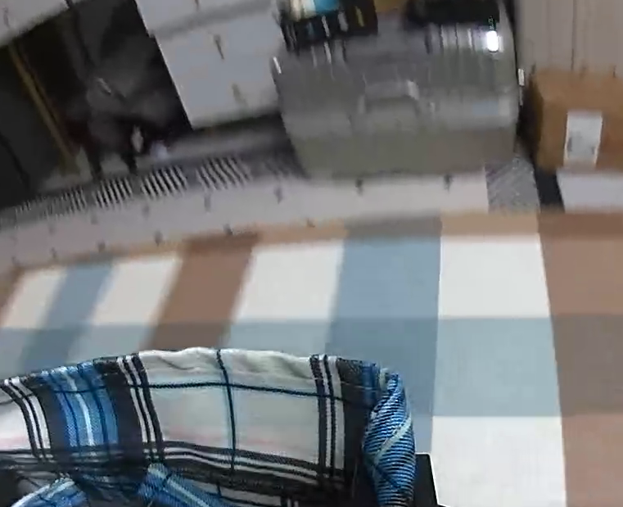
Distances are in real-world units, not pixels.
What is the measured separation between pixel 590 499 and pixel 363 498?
14.2 cm

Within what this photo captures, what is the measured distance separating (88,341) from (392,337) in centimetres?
20.8

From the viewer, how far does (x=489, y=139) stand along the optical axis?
912mm

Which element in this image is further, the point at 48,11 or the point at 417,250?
the point at 48,11

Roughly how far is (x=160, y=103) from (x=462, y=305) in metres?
1.244

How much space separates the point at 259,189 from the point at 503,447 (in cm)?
100.2

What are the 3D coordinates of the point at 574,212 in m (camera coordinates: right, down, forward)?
(0.169, -0.031, 0.299)

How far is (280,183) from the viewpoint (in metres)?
1.152

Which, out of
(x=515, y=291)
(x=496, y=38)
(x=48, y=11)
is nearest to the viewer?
(x=515, y=291)

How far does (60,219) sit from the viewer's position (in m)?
1.347

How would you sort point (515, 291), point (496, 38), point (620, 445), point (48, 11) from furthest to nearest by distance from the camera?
point (48, 11), point (496, 38), point (515, 291), point (620, 445)

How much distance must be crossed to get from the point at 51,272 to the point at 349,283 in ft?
0.883

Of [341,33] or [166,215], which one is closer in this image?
[341,33]

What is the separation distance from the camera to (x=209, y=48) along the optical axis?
3.624ft

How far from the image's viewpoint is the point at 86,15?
142.6cm

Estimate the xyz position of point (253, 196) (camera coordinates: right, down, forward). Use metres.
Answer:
(-0.133, -0.129, 1.143)

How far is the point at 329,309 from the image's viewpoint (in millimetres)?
288

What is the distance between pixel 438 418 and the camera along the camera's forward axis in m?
0.222

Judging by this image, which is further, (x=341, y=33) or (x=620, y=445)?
(x=341, y=33)

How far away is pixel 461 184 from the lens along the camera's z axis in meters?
0.993

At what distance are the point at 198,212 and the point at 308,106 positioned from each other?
0.374 metres

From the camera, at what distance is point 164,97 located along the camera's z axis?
4.307ft

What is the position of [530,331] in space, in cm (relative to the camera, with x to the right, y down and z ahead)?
(11.4, 3.9, 24.4)
